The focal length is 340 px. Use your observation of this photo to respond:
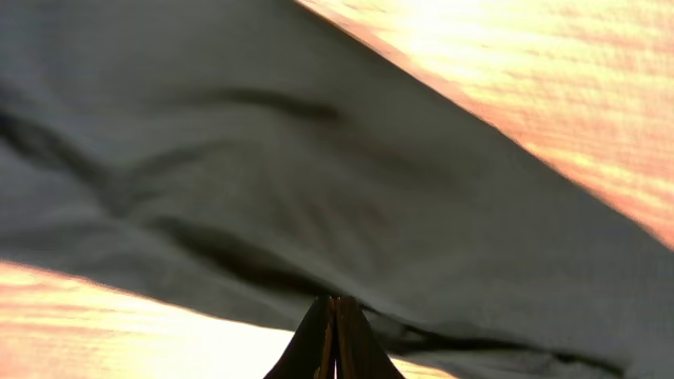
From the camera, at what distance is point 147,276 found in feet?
0.73

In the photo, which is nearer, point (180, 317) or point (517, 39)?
point (517, 39)

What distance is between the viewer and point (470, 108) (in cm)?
16.3

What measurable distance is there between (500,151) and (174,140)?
169 millimetres

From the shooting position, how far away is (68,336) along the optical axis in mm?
257

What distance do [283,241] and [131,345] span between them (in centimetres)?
16.2

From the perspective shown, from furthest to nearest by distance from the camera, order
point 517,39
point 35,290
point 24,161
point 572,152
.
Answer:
point 35,290
point 24,161
point 572,152
point 517,39

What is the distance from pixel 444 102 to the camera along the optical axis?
0.534 feet

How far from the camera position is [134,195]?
19.8 cm

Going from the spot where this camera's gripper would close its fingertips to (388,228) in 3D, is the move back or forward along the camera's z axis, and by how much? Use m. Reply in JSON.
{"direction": "forward", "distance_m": 0.100}

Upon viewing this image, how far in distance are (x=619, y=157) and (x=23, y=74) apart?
30.2 centimetres

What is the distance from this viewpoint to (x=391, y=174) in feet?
0.59

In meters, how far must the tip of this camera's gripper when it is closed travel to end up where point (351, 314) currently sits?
0.02

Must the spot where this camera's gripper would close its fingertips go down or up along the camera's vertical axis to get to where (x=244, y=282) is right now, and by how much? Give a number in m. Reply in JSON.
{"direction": "down", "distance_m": 0.026}

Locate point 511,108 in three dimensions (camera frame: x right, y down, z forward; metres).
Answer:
(0.085, -0.038, 0.162)

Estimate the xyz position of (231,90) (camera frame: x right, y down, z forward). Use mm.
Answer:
(-50, -48, 167)

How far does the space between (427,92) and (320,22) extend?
5.8cm

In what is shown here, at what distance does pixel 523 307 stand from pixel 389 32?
0.18 meters

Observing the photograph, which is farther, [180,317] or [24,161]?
[180,317]

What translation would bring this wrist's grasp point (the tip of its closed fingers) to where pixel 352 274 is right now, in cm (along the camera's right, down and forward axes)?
(1.1, 1.8, 11.3)

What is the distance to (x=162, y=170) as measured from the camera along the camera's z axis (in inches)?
7.46

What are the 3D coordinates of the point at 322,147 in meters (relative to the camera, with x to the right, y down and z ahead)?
(-0.006, -0.021, 0.177)

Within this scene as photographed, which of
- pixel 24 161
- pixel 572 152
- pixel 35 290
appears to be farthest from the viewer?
pixel 35 290

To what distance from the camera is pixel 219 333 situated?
244 mm

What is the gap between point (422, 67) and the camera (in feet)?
0.52

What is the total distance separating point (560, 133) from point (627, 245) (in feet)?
0.28

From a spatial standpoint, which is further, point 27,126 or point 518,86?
point 27,126
